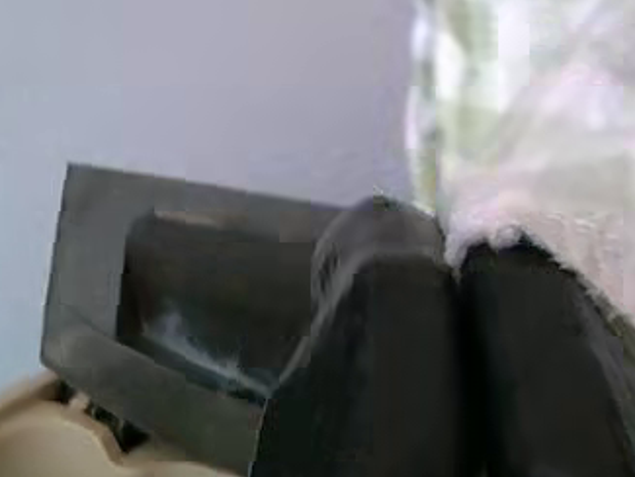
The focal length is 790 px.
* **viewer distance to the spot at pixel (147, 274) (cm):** 48.2
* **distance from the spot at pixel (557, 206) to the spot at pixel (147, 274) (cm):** 42.1
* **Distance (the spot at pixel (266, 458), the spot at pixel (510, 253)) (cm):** 2.9
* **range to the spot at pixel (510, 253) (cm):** 7.4
